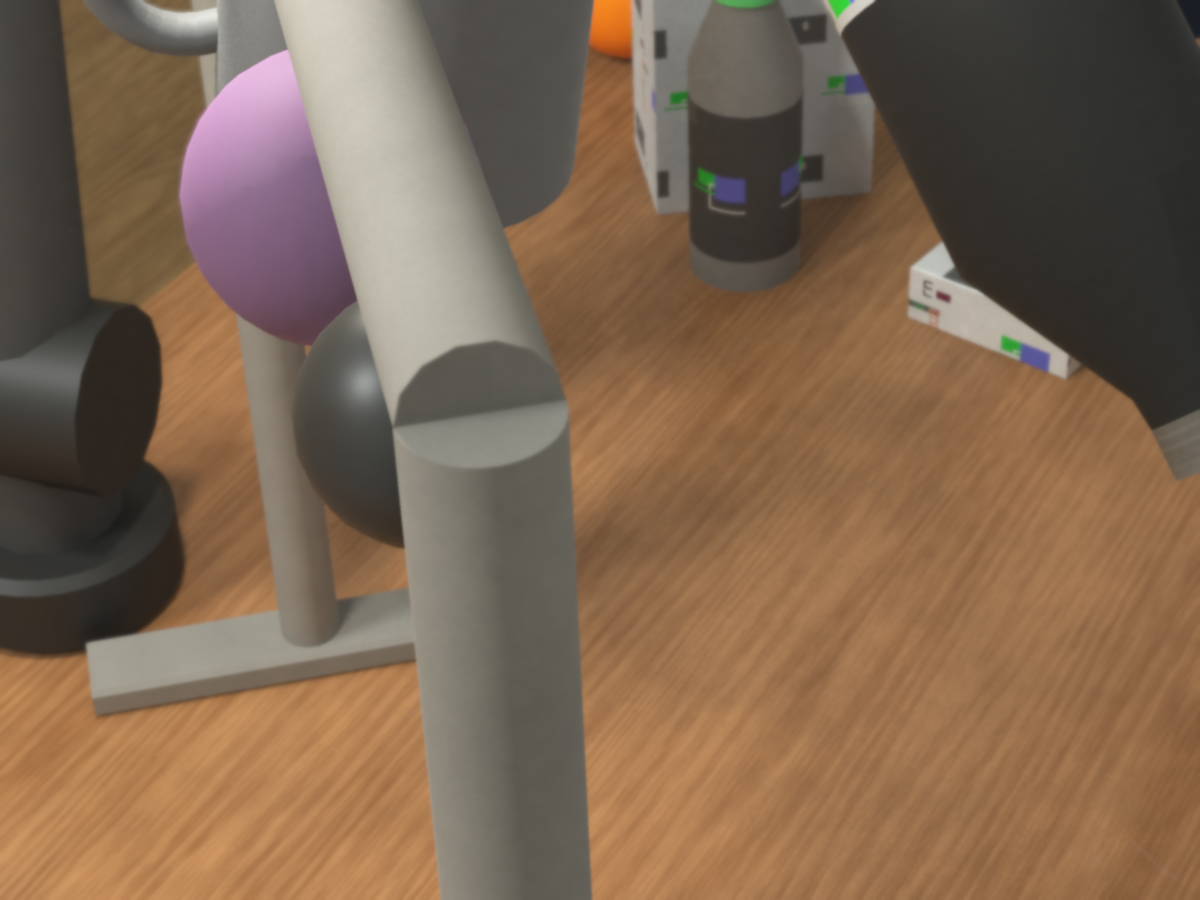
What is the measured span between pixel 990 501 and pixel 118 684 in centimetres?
33.8

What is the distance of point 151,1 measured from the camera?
163.6cm

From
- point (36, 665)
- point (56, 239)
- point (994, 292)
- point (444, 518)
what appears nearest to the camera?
point (444, 518)

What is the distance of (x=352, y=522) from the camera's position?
373mm

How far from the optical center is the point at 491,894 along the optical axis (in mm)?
340

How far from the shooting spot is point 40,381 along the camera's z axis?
874 millimetres

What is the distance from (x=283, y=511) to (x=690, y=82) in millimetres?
295

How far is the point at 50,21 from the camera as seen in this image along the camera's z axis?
835 mm

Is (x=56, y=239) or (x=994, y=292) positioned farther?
(x=56, y=239)

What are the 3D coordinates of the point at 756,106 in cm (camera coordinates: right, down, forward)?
(6.4, -14.1, 105.3)

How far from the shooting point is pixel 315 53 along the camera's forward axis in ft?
1.186

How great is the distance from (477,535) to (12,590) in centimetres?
64.5

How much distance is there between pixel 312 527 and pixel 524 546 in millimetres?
588

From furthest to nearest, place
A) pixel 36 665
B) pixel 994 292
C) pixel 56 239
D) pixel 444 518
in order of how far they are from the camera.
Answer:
pixel 36 665, pixel 56 239, pixel 994 292, pixel 444 518

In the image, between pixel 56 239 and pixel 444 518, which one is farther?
pixel 56 239

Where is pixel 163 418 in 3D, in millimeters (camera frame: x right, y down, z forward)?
(-179, -13, 1049)

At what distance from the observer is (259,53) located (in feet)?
1.819

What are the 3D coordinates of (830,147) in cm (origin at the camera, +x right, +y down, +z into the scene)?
(10.4, -13.6, 115.1)

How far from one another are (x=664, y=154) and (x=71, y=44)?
57.7cm

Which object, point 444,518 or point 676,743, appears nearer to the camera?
point 444,518

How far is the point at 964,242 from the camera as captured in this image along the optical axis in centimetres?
71.0

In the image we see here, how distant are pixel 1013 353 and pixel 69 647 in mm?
403

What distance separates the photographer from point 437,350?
298mm
